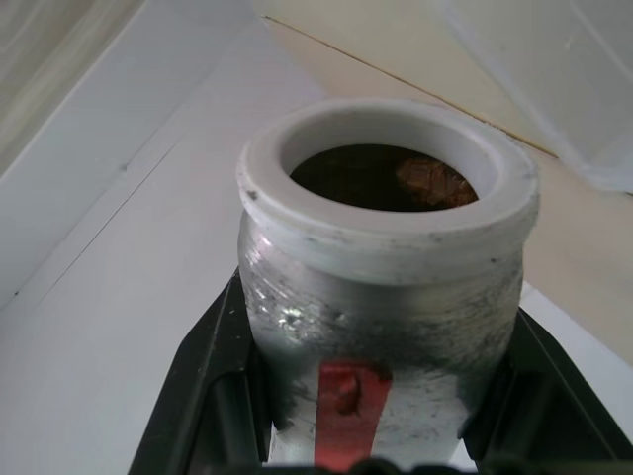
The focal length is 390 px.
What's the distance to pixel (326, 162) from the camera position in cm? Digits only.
6.8
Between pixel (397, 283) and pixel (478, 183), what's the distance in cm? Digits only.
2.3
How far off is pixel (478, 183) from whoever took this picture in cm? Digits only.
6.1
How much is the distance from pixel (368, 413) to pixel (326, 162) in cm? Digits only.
4.2
